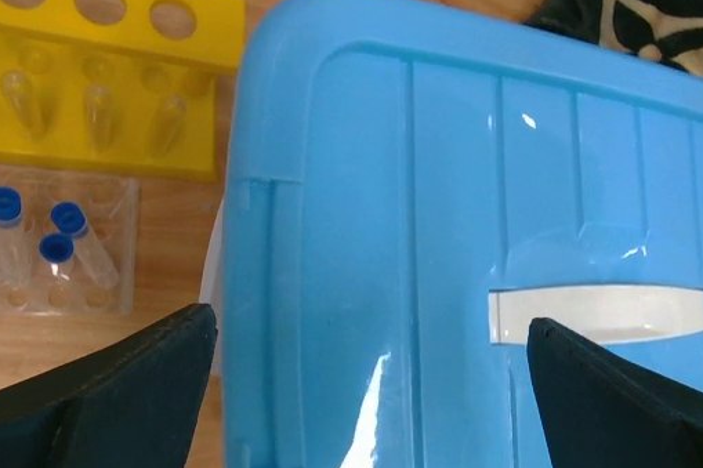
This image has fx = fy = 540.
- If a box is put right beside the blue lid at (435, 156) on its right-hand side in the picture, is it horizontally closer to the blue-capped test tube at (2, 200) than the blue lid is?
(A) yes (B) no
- B
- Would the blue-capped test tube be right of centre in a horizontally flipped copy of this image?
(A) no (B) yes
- B
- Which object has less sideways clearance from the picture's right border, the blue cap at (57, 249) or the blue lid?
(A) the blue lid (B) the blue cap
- A
